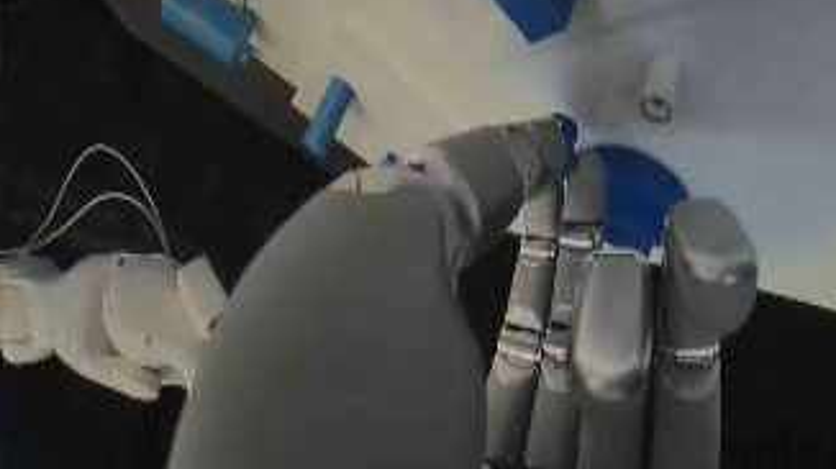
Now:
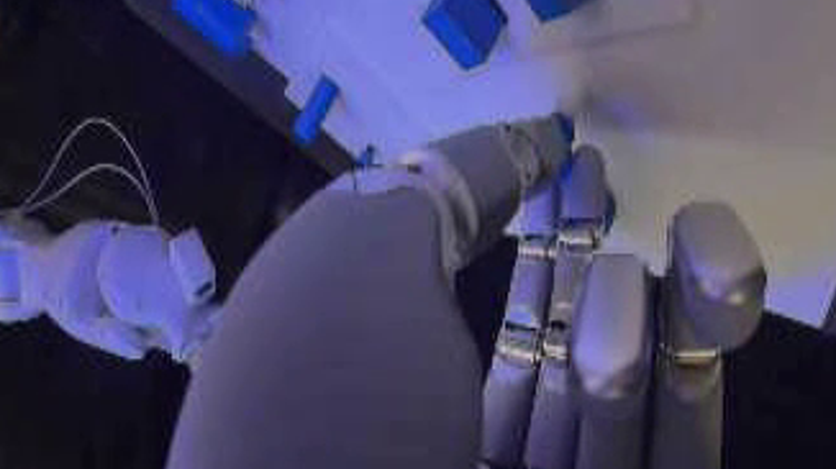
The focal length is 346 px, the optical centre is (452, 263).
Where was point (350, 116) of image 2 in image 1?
[367, 122]
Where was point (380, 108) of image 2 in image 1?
[403, 110]
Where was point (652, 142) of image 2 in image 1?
[755, 131]
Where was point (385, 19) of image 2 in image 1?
out of view
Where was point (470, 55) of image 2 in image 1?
[543, 17]
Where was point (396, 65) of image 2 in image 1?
[423, 53]
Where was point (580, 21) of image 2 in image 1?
out of view
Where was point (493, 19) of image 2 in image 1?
out of view
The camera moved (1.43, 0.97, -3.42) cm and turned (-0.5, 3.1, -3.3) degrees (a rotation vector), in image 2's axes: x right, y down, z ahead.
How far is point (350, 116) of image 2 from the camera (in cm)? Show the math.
Match in image 1: (367, 122)
Lens distortion: too large to triangulate
Estimated depth ≈ 27.3 cm
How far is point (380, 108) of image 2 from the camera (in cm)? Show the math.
Match in image 1: (403, 110)
Lens distortion: too large to triangulate
Estimated depth ≈ 23.5 cm
